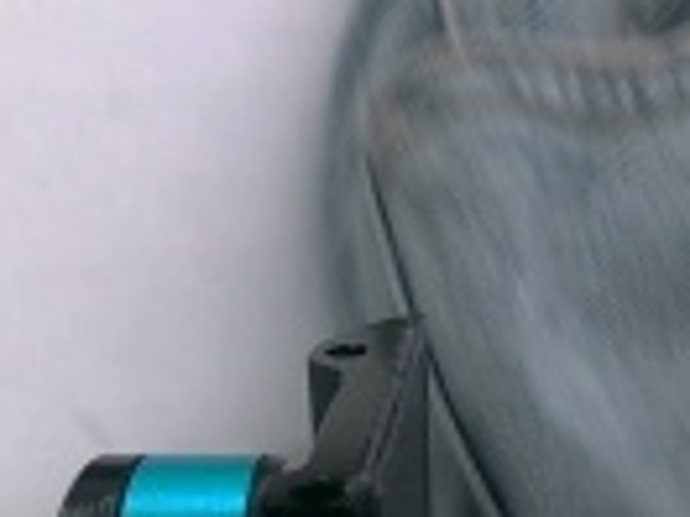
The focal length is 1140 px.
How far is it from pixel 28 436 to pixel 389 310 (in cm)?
4.7

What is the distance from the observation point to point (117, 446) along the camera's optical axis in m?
0.141

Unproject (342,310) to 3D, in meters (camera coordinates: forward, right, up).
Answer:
(0.159, 0.000, -0.007)

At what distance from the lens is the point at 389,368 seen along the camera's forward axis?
97 mm

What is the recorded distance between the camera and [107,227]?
164 millimetres

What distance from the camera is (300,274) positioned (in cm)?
16.4

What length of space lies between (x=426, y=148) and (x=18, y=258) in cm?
5.8

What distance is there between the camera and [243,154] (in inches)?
6.97

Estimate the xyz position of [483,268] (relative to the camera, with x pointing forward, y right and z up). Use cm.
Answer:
(15.6, 1.9, -0.2)

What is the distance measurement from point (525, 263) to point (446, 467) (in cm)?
3.9

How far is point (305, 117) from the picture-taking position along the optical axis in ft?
0.606

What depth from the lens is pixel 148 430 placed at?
14.3 centimetres

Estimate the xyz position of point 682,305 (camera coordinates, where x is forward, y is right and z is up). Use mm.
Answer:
(166, 51, -7)

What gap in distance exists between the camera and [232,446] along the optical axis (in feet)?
0.470

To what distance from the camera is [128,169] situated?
171 millimetres
